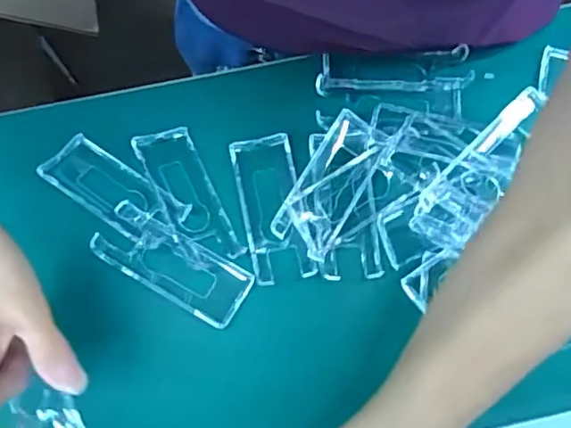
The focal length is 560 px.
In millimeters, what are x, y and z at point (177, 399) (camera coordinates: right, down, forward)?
(-80, 136, 413)

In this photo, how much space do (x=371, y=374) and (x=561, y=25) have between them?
0.993 ft

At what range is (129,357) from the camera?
0.420 metres

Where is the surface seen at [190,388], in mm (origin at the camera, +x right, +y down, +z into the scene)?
(-70, 129, 415)

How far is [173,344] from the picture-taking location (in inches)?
16.73

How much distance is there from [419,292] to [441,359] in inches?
5.02

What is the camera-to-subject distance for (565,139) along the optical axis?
0.790 feet

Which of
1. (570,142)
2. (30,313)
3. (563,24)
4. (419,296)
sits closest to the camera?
(570,142)

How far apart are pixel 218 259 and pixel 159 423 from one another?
0.416 feet

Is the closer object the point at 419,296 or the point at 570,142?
the point at 570,142

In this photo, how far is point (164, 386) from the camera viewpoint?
1.364ft

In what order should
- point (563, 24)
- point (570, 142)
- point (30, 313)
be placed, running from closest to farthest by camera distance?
point (570, 142), point (30, 313), point (563, 24)

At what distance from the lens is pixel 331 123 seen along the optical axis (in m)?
0.411

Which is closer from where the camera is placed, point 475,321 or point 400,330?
point 475,321

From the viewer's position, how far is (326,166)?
40.6cm

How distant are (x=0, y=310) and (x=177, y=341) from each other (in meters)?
0.162

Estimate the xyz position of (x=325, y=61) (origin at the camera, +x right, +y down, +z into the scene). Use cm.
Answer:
(3.0, -11.7, 43.1)

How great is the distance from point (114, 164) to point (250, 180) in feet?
0.337

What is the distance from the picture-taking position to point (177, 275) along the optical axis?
1.304 ft

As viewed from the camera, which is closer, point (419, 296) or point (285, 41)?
point (419, 296)

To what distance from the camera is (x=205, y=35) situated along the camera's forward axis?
1.622ft

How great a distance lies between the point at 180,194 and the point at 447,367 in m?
0.230

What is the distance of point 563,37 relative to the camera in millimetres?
434
